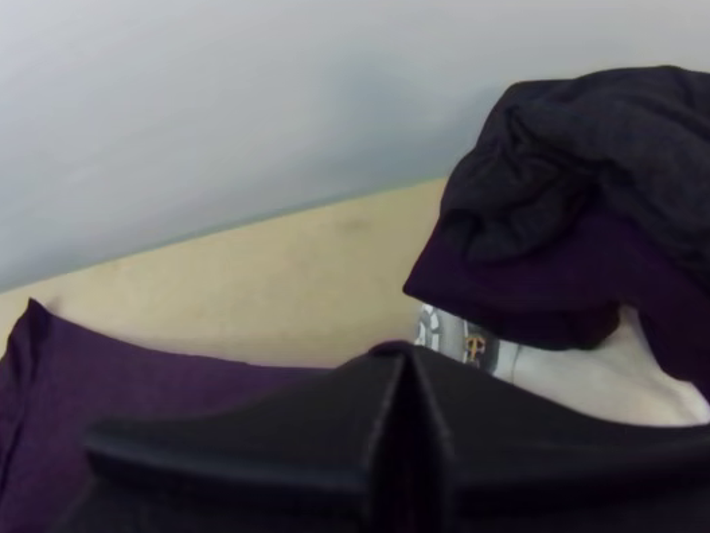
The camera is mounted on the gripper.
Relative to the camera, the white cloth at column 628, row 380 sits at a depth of 213mm.
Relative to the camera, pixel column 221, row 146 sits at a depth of 464mm.
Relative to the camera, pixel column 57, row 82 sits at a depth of 378mm.
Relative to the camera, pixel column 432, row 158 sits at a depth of 504mm.
